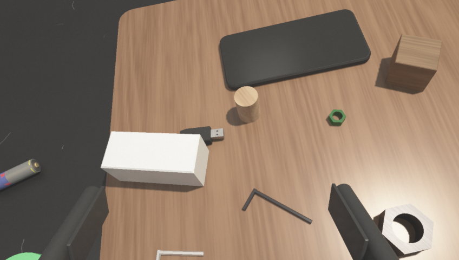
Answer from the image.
### How big is the gap between the gripper tips and the nut at 417,222?
About 17.6 centimetres

### How far forward along the tool axis does the nut at 336,113 sit relative to the gripper's fingertips?
About 15.6 centimetres

### Which way is the nut at 336,113 from the fingertips, left or right, and how far?
Right 10.7 centimetres

### Fingertips: closer than 9.5 centimetres to the cylinder?
No

